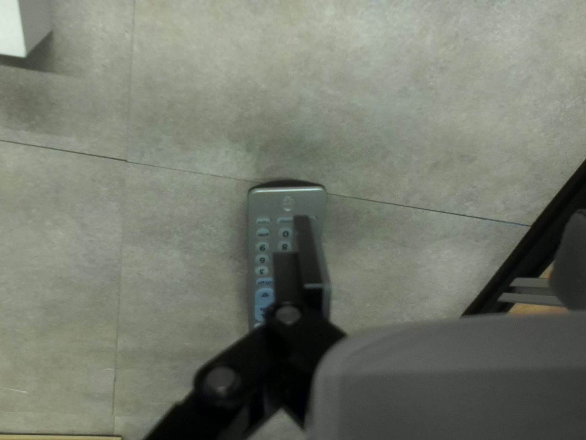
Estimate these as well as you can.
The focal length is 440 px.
The point at column 68, row 42 lies at roughly 217 mm from the camera.
The Euclidean distance from the point at column 268, row 124 to the point at column 68, row 42 measures 112 mm.
Comparing the point at column 402, row 314 and the point at column 268, row 124, the smaller distance from the camera belongs to the point at column 268, row 124.
In this image, the depth of the point at column 249, row 46 is roughly 230 mm.
The camera is separated from the point at column 165, row 366 by 410 mm.
distance from the point at column 165, row 366 to the point at column 342, row 356 is roughly 375 mm
From where the picture was taken, the point at column 77, row 178 is about 268 mm away.
